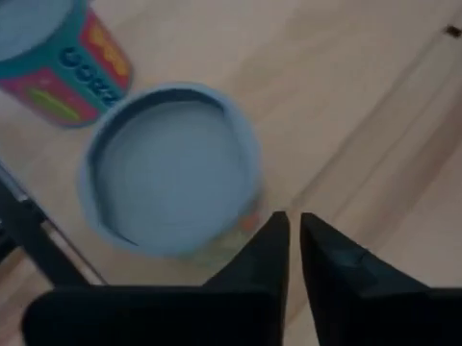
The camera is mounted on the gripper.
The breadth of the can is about 67 millimetres.
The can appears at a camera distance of 119 millimetres.
